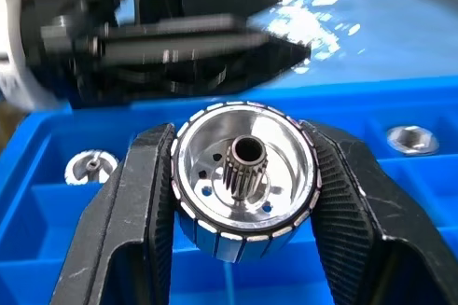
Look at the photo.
**Question:** Do you know how wide the metal roller at <247, 176> is in mm? Roughly is fine. Digits only.
**Answer:** 32

**Question:** What's the range from the camera to the metal roller at <247, 176> in mm? Roughly is fine. Digits only.
**Answer:** 78

